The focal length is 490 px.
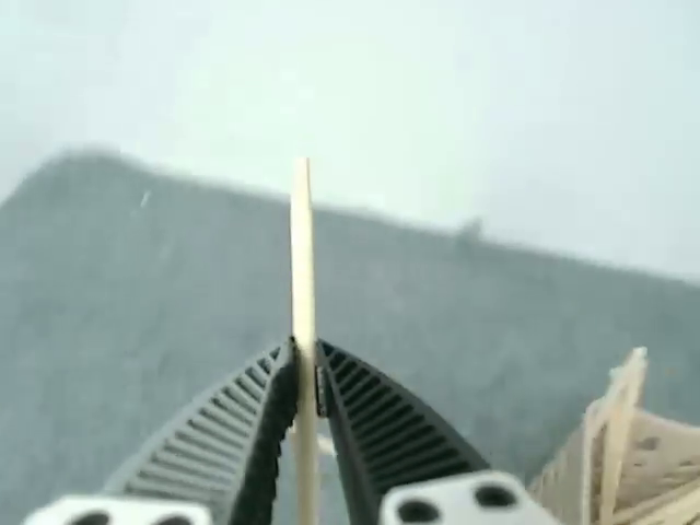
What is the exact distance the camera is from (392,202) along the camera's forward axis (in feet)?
1.843

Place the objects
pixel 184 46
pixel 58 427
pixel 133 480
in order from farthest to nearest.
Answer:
pixel 184 46, pixel 58 427, pixel 133 480

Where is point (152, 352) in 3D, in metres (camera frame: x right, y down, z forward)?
(-0.162, 0.073, 0.410)

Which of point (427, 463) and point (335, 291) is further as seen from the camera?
point (335, 291)

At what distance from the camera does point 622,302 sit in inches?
18.85

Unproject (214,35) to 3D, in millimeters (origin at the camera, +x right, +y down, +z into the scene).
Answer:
(-128, -218, 474)

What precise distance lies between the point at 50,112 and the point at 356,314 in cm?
45.0

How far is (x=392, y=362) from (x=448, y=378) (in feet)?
0.161

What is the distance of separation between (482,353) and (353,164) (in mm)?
246

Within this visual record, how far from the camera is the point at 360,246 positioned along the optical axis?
1.664 ft

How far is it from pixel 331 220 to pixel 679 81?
331 millimetres

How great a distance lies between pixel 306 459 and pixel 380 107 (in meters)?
0.417

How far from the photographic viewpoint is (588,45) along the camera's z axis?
400 mm

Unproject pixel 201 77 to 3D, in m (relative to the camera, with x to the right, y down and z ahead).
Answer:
(-0.151, -0.193, 0.511)

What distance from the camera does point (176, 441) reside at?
86 millimetres

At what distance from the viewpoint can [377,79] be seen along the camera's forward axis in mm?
468

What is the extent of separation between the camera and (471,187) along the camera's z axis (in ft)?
1.735

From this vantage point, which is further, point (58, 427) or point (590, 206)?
point (590, 206)

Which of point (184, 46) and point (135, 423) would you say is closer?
point (135, 423)

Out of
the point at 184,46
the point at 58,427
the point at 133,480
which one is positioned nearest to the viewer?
the point at 133,480

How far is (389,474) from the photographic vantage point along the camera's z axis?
8.2cm

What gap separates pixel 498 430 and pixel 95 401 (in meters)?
0.311

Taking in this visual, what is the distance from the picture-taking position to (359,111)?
49.7 centimetres
